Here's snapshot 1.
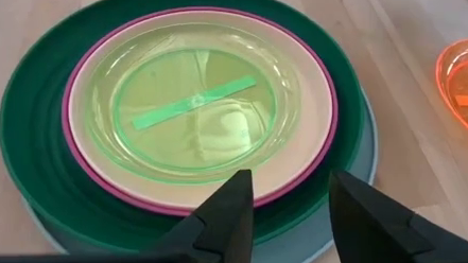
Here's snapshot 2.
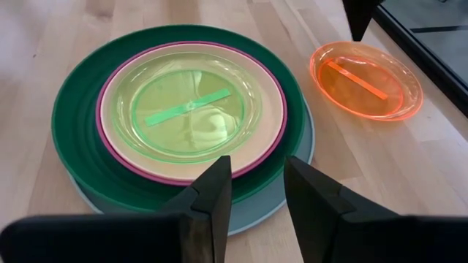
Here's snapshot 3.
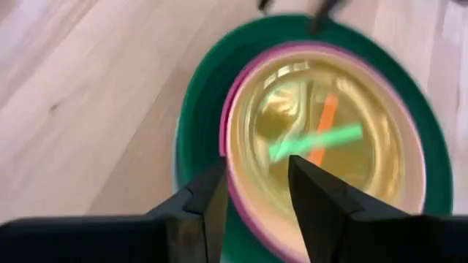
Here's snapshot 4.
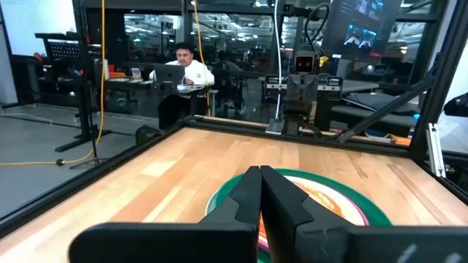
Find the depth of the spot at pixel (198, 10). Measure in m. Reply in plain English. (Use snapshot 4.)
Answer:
Looks like 3.399 m.
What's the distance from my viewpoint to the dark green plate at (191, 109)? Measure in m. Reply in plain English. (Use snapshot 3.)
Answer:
About 0.170 m.
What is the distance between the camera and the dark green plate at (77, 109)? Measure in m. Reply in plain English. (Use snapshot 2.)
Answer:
Around 0.228 m.
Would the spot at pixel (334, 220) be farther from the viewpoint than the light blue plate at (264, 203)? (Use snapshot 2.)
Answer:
no
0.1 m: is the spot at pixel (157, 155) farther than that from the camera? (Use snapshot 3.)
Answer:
yes
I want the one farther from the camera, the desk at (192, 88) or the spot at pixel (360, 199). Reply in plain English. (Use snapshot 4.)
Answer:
Probably the desk at (192, 88).
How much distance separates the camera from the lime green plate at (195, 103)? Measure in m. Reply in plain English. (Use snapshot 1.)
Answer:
Approximately 0.263 m.
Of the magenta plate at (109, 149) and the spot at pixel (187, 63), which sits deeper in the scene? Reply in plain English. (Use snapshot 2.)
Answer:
That's the spot at pixel (187, 63).
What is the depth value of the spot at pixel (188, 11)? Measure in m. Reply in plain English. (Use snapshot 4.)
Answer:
3.357 m.
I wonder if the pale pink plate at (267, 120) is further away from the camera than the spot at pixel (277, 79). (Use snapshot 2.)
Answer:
no
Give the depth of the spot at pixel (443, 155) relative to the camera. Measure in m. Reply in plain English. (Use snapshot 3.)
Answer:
Around 0.218 m.
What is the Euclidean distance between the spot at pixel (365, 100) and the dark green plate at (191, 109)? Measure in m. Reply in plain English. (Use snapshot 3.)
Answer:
Straight line: 0.162 m.
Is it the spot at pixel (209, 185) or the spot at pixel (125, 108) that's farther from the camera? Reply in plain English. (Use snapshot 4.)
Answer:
That would be the spot at pixel (125, 108).
